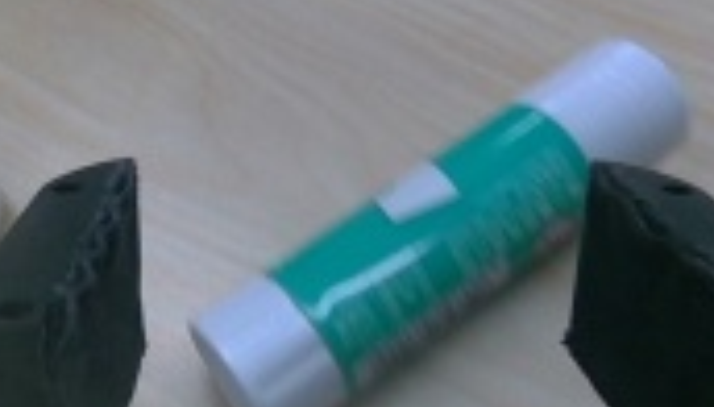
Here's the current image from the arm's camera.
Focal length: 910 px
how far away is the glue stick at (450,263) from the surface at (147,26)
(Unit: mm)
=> About 98 mm, straight-line.
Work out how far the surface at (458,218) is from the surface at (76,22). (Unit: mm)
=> I'd say 107 mm.
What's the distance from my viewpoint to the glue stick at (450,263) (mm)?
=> 150 mm, roughly.
